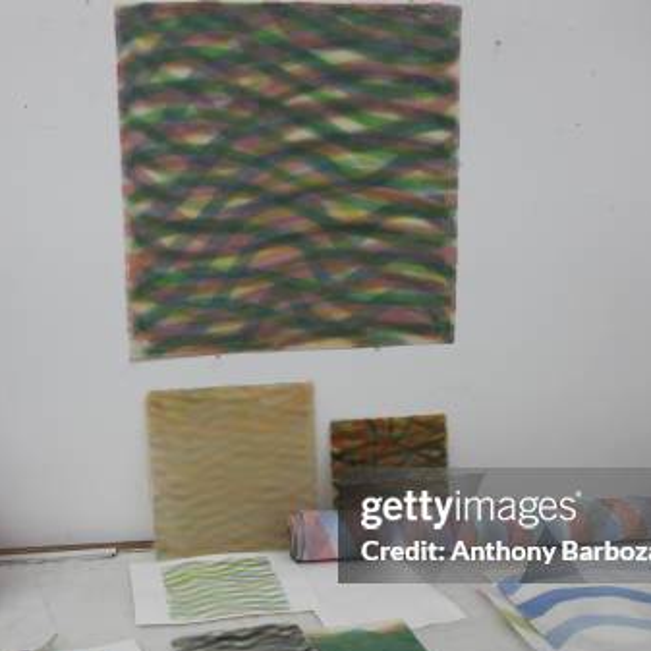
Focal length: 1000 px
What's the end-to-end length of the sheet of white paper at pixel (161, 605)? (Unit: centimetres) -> Probably 30 cm.
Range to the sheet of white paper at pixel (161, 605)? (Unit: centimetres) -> Depth: 169 cm.
